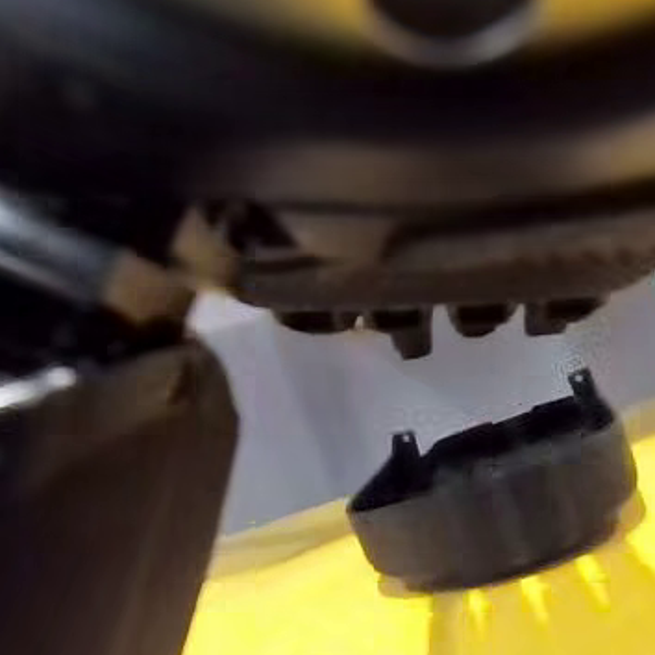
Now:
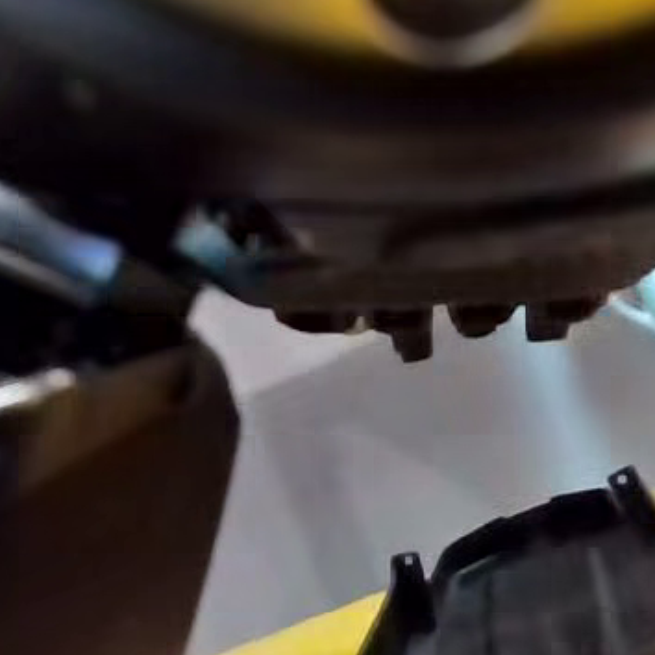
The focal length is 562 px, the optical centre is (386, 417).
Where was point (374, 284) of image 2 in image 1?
on the gripper
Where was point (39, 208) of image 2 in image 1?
on the gripper
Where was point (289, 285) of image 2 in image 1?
on the gripper
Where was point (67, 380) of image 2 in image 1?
on the gripper
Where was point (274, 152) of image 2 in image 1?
on the gripper
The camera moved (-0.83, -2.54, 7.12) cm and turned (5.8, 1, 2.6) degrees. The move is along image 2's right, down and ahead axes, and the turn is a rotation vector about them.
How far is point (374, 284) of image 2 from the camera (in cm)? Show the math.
Same point in image 1: it moves with the camera, so can't triangulate
Depth by eye ≈ 6.9 cm
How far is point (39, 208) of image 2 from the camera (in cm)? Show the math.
Same point in image 1: it moves with the camera, so can't triangulate
Depth by eye ≈ 5.9 cm
